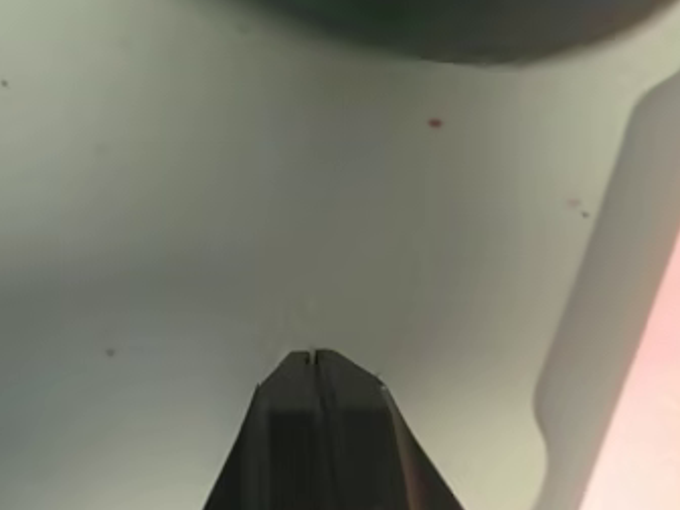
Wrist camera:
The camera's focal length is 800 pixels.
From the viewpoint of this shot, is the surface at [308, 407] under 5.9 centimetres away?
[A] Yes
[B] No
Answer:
[B] No
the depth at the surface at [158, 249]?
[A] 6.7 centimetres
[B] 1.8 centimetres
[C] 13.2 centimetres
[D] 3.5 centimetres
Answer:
[C] 13.2 centimetres
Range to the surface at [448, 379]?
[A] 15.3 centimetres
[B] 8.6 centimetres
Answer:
[A] 15.3 centimetres
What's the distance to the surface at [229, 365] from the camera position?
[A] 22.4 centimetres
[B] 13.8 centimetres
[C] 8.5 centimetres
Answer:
[B] 13.8 centimetres
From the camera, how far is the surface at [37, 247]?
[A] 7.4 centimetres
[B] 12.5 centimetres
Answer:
[B] 12.5 centimetres
